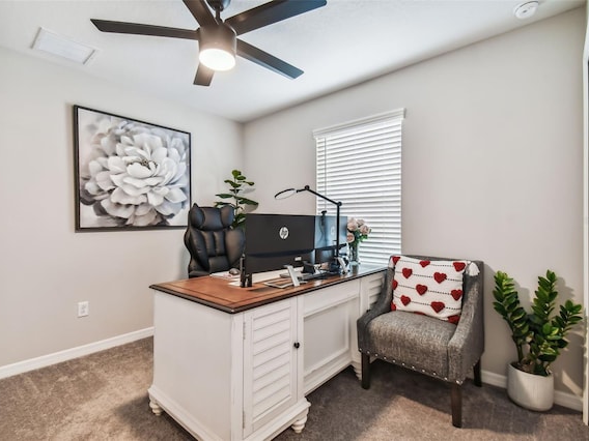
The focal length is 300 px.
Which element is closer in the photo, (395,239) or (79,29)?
(79,29)

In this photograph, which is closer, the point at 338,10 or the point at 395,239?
the point at 338,10

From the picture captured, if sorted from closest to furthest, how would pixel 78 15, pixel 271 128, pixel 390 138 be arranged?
pixel 78 15 < pixel 390 138 < pixel 271 128

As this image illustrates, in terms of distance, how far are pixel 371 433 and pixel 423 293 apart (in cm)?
96

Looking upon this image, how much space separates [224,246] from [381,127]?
1.90m

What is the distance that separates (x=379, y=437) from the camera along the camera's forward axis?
1638 millimetres

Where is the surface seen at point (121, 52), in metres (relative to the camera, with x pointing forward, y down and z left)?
(2.33, -1.32, 1.35)

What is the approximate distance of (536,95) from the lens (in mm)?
2057

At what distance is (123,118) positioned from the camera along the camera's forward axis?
2875 millimetres

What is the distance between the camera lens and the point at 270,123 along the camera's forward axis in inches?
149

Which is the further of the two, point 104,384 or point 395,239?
point 395,239

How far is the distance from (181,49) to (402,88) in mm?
1852

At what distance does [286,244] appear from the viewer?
6.15 ft

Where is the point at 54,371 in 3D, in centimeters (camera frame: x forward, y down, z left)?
(234, 118, 189)

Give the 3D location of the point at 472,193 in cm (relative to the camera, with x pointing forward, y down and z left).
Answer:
(230, -21, -134)

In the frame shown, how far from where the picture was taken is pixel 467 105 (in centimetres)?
232

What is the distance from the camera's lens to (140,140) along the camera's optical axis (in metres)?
2.97

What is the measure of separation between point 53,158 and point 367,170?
275 cm

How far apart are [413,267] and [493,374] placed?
92cm

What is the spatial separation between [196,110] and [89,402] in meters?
2.97

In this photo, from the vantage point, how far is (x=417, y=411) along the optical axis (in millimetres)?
1866

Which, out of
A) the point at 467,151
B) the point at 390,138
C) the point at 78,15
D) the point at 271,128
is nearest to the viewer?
the point at 78,15

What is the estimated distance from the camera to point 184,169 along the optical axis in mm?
3338
